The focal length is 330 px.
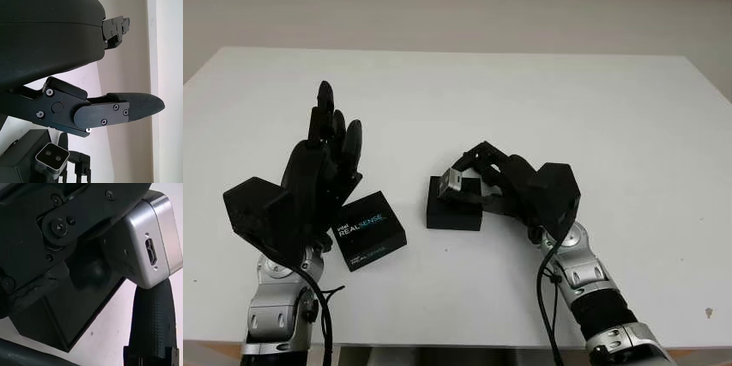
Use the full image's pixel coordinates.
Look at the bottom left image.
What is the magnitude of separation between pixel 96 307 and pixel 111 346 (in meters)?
0.096

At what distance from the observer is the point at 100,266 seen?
6.64 inches

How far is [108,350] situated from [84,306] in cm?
10.4

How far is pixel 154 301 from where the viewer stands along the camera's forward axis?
14.0cm

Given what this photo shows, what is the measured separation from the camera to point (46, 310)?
14.7 cm

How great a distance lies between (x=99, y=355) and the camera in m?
0.251

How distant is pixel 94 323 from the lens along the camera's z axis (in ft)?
0.793

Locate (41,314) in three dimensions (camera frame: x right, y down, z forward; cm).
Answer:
(-2.3, 1.9, 15.1)

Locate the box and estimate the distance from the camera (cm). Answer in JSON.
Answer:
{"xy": [55, 309], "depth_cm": 14.9}

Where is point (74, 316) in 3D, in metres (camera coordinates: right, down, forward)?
(-0.008, 0.021, 0.162)

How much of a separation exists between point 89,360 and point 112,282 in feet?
0.282

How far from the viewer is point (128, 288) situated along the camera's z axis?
271 millimetres

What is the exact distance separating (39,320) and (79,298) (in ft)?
0.073

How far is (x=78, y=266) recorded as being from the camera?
0.159 metres

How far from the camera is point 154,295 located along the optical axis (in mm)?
141
